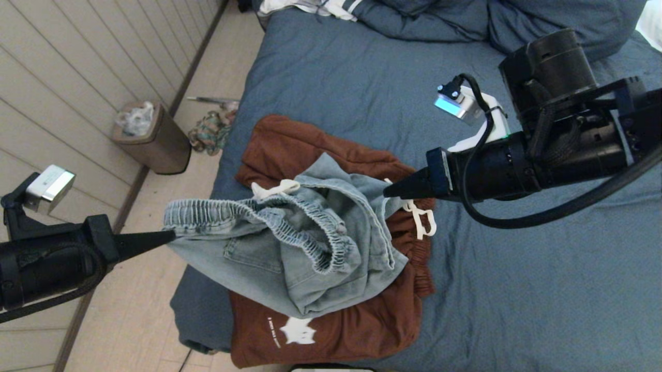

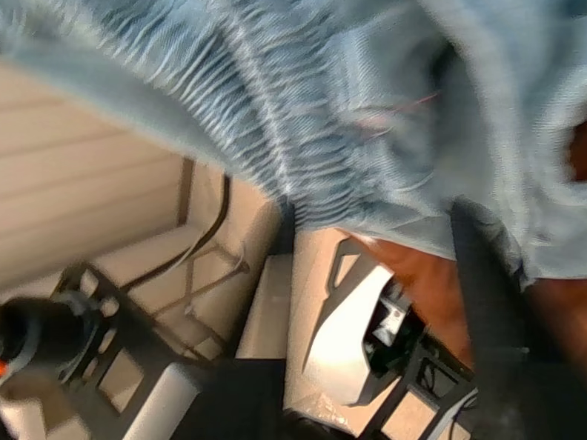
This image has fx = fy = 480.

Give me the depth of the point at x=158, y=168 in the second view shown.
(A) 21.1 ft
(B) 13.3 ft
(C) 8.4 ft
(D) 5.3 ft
D
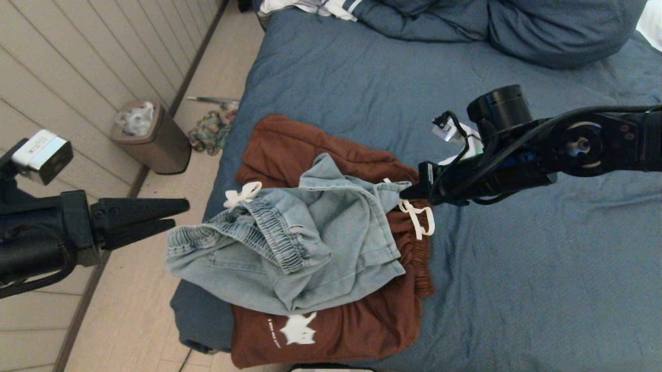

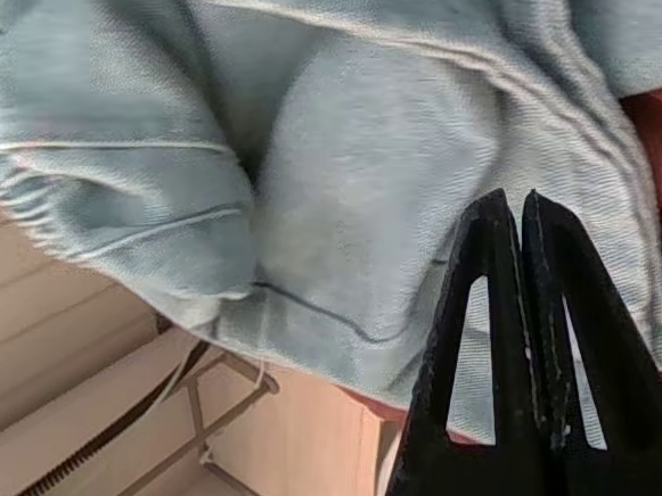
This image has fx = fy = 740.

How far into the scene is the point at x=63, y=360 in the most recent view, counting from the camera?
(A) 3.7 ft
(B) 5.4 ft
B
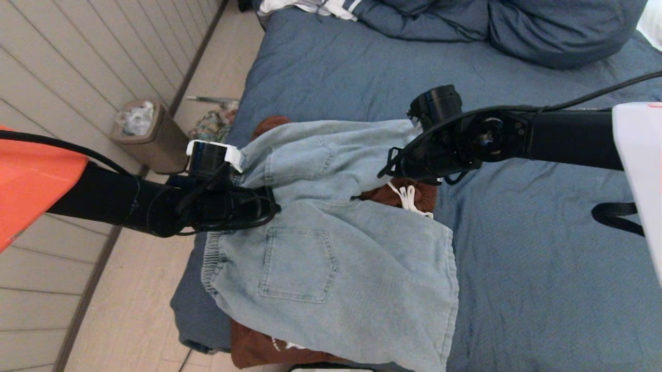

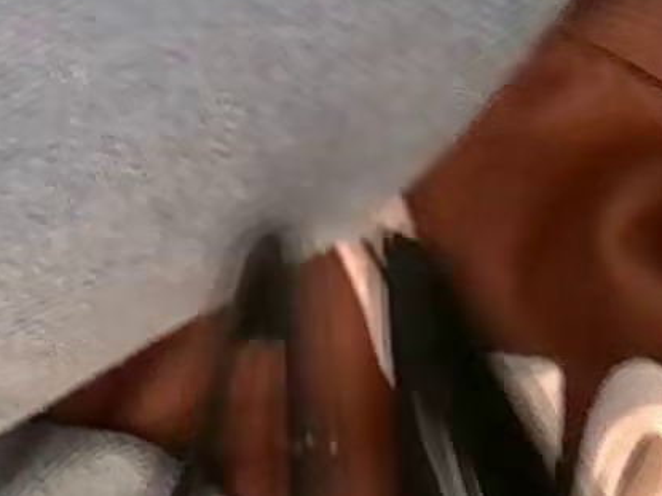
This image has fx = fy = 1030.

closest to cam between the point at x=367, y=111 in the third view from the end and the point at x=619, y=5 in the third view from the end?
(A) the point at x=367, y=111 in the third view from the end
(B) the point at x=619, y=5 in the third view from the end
B
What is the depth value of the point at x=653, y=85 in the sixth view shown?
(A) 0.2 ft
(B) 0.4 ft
B
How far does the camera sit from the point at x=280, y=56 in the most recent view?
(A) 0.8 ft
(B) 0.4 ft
B
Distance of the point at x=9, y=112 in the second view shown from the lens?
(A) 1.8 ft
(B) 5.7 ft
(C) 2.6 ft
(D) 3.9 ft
D
